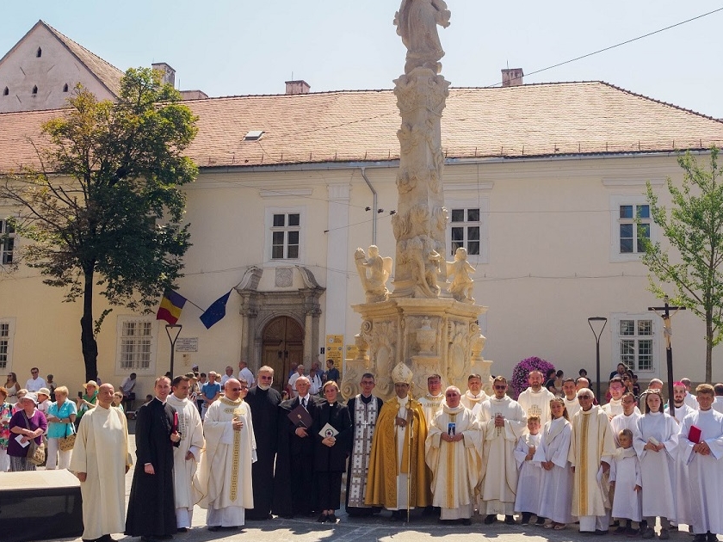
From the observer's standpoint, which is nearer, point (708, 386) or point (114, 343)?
point (708, 386)

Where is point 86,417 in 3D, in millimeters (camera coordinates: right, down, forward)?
(-2553, 1365, 8986)

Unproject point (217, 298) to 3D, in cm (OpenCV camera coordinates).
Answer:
(-381, 74, 2540)

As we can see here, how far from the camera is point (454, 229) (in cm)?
2467

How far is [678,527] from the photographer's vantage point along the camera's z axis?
9674 millimetres

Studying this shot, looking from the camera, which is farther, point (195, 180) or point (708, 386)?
point (195, 180)

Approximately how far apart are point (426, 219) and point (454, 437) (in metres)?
2.88

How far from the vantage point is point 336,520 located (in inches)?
386

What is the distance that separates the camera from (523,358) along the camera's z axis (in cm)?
2353

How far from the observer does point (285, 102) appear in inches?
1154

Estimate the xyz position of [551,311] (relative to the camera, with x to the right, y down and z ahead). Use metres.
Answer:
(4.76, 1.03, 23.60)

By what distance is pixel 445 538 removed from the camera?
875 centimetres

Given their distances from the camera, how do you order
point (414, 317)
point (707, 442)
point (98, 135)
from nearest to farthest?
point (707, 442), point (414, 317), point (98, 135)

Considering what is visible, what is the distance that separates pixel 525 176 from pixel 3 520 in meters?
17.8

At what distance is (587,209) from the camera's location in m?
23.7

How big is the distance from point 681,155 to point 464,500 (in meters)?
15.2

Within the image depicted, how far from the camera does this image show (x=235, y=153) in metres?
26.4

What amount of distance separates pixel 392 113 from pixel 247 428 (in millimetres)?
18657

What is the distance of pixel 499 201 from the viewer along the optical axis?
2429cm

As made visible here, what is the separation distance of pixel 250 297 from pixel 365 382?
15022 millimetres

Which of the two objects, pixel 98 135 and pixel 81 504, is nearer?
pixel 81 504

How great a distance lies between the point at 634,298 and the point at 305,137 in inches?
396

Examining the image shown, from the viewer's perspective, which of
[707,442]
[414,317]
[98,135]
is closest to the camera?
[707,442]
